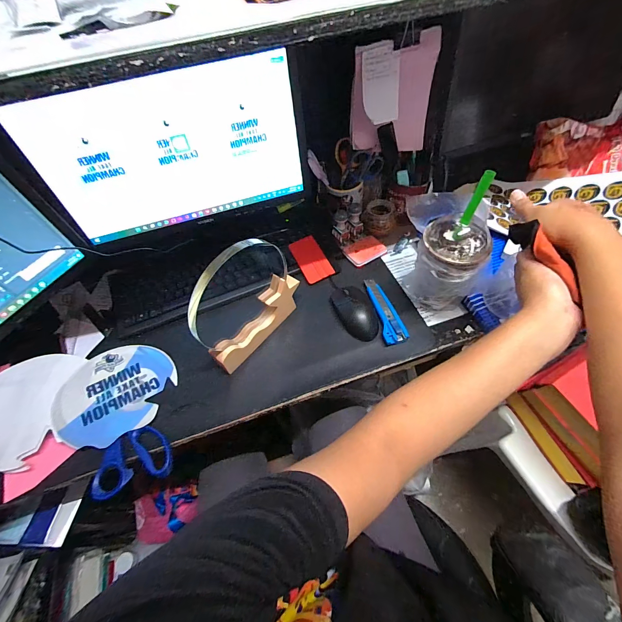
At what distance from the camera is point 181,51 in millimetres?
246

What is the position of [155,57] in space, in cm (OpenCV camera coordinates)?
(-12.5, -20.3, 24.4)

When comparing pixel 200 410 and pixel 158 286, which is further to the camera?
pixel 158 286

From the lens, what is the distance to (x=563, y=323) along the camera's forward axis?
31.4cm

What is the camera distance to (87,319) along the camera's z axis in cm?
58.9

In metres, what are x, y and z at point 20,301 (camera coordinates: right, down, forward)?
(-0.479, -0.016, 0.502)

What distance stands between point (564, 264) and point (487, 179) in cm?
13.2

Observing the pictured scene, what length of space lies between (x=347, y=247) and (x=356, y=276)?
0.250 feet

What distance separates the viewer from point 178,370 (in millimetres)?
522

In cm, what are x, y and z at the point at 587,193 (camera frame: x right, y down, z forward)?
(52.9, -22.4, 58.2)

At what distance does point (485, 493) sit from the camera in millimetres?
943

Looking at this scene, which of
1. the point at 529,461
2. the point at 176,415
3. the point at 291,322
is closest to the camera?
the point at 176,415

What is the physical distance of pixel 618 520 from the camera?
22.6 cm

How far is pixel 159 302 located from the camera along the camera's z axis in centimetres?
59.2

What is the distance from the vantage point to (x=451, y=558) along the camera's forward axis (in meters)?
0.558

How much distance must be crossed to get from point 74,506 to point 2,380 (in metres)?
0.264

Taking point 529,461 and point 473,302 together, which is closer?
point 473,302

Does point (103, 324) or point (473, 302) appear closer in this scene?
point (473, 302)

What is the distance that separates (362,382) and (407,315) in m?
0.228

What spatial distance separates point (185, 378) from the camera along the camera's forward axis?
1.682 feet

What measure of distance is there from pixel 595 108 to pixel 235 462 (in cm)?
119.2

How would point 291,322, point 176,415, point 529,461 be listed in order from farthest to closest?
point 529,461, point 291,322, point 176,415

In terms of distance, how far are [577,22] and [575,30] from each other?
0.52 inches
